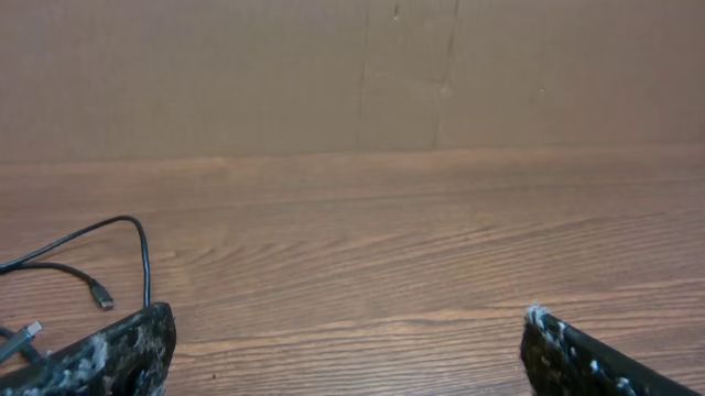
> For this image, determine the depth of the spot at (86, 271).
13.6 inches
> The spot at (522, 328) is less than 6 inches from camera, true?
No
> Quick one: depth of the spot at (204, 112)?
22.1 inches
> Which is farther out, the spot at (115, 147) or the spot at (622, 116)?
The spot at (622, 116)
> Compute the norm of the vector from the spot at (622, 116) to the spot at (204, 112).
31.4 inches
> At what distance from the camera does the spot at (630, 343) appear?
11.9 inches
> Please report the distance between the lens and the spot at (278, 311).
12.4 inches
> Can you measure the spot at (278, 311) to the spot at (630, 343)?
11.9 inches
